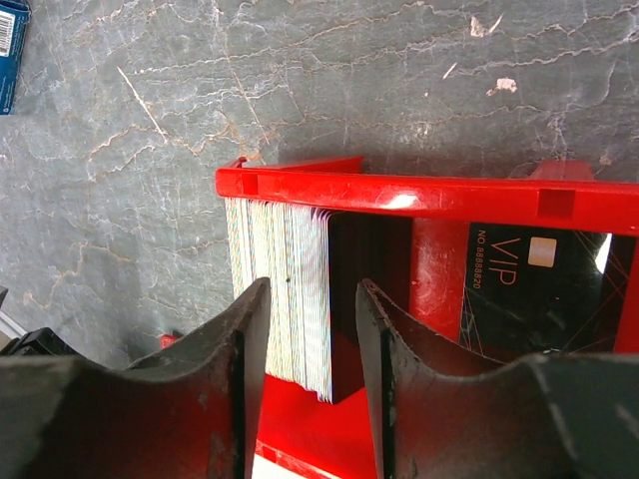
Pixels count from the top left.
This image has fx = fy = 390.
Operator: On which side, left or right, of the fingers is the bin near 399,195?
Robot: Right.
Operator: Find the distance between the bin near 399,195 and the camera. Answer in centimeters. Roughly is fine. Spell it out.
Robot: Eleven centimetres.
Operator: How far are the gripper fingertips from the VIP card near 528,289, in centimeters? Roughly is fine. Spell it out.
Robot: Eight centimetres.
